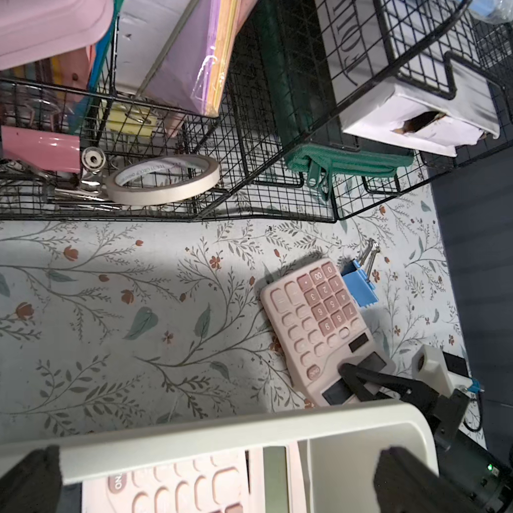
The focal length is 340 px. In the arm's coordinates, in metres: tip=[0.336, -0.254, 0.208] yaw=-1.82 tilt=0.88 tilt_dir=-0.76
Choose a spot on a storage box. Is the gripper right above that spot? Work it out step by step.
Storage box: pixel (202, 432)
Going straight down, the gripper lands at: (152, 438)
Error right in the picture ≈ 0.023 m
Error up in the picture ≈ 0.001 m
Picture right, in the arm's axes = (cos(yaw), sin(yaw)) = (cos(-1.82), sin(-1.82)) = (-0.247, -0.969)
Picture up, in the arm's axes = (-sin(yaw), cos(yaw)) = (0.969, -0.247)
Move = error right × picture right + error up × picture up = 0.023 × (-0.247, -0.969) + 0.001 × (0.969, -0.247) = (-0.005, -0.023) m
Target = tip + move = (0.336, -0.254) + (-0.005, -0.023) = (0.331, -0.277) m
Distance to move = √((-0.005)² + (-0.023)²) = 0.024 m
Lined up (within 0.02 m)? 0.024 ≥ 0.02, so no
